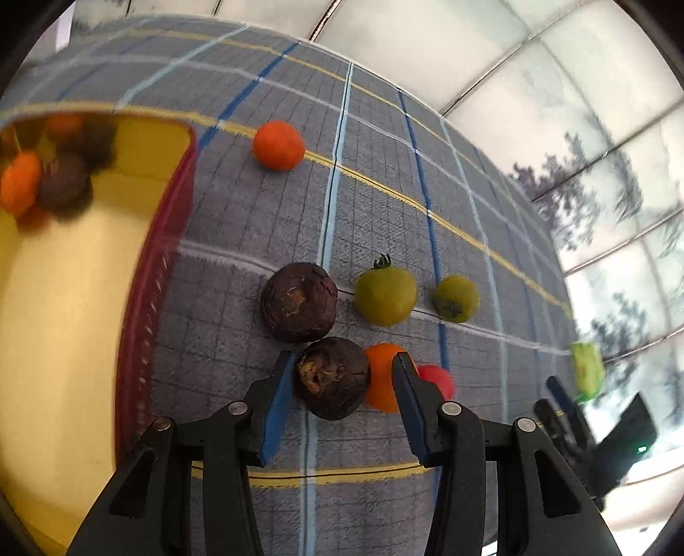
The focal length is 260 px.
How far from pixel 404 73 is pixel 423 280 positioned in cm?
78.0

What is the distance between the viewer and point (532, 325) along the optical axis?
0.301m

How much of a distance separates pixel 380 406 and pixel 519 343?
0.237 metres

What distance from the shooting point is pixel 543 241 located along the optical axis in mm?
520

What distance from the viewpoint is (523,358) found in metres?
0.257

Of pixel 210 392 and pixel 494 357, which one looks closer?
pixel 210 392

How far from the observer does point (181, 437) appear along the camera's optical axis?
0.059 meters

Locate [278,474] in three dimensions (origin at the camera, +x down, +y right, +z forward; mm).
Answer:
(91, -32, 104)

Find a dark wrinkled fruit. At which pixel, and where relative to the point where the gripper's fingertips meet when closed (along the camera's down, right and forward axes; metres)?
(334,377), offset (0.002, -0.003, -0.026)

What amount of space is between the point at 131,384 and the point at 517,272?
426mm

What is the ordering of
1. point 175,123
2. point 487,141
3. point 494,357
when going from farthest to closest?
point 487,141, point 494,357, point 175,123

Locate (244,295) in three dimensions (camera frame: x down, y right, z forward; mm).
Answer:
(3, -51, 130)

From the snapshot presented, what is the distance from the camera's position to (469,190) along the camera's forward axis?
0.334 metres

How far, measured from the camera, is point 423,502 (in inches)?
5.17

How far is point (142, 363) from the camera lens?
7.6cm

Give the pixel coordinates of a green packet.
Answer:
[588,377]

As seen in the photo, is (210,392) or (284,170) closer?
(210,392)

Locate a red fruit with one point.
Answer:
(437, 380)

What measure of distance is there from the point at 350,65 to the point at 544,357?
1.871 feet

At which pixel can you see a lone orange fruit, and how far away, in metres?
(278, 146), 0.147 metres

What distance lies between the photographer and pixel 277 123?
147mm
